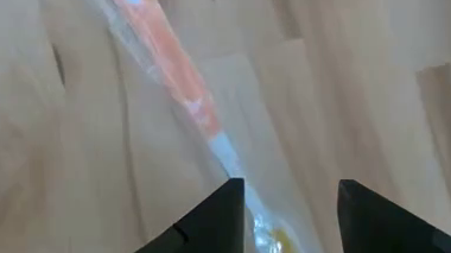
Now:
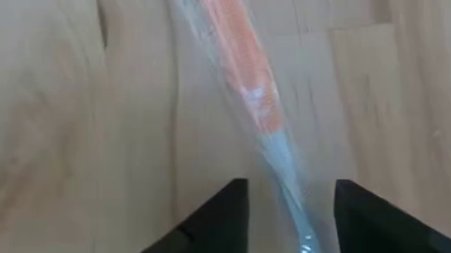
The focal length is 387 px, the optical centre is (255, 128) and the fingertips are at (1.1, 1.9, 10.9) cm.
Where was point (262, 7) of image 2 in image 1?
[191, 36]
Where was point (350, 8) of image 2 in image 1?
[264, 30]
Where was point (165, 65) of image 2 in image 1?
[115, 91]
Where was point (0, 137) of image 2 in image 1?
out of view
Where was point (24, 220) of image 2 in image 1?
[8, 235]
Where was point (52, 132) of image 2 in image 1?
[25, 159]
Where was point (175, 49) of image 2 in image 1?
[122, 77]
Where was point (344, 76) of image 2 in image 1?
[268, 84]
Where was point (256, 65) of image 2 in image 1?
[193, 82]
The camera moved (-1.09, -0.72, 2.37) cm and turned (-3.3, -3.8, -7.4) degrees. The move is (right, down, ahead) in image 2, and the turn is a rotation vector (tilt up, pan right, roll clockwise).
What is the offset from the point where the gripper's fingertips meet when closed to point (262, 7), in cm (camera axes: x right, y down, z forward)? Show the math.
Same point in image 1: (191, 36)
Lens distortion: small
Corrected for the turn = (191, 36) rotated by (3.3, 3.8, 7.4) degrees = (230, 7)
Shift in x = 230 − 262 = -32 px
Pixels from centre = 230 − 255 = -25 px
Depth = (focal length × move right − pixels from centre × move ahead) / shift = (387 × (-1.09) − (-25) × 2.37) / (-32) = (-421.83 − (-59.25)) / (-32) = -362.58 / (-32) = 11.3 cm
Right of the camera = (x − centre x) × depth / focal length = (262 − 255) × 11.3 / 387 = 0.2 cm
Down from the camera = (y − centre y) × depth / focal length = (7 − 128) × 11.3 / 387 = -3.5 cm
From the fingertips = (right, down, depth) − fingertips = (0.2, -3.5, 11.3) − (1.1, 1.9, 10.9) = (-0.9, -5.4, 0.4) cm
If I closed now, would that point be between the fingertips? no
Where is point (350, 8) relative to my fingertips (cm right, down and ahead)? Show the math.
Same point in image 1: (264, 30)
Lens distortion: small
Corrected for the turn = (264, 30) rotated by (3.3, 3.8, 7.4) degrees = (304, 9)
Shift in x = 304 − 350 = -46 px
Pixels from centre = 304 − 255 = 49 px
Depth = (focal length × move right − pixels from centre × move ahead) / shift = (387 × (-1.09) − 49 × 2.37) / (-46) = (-421.83 − 116.13) / (-46) = -537.96 / (-46) = 11.7 cm
Right of the camera = (x − centre x) × depth / focal length = (350 − 255) × 11.7 / 387 = 2.9 cm
Down from the camera = (y − centre y) × depth / focal length = (8 − 128) × 11.7 / 387 = -3.6 cm
From the fingertips = (right, down, depth) − fingertips = (2.9, -3.6, 11.7) − (1.1, 1.9, 10.9) = (1.8, -5.5, 0.8) cm
If I closed now, would that point be between the fingertips? no
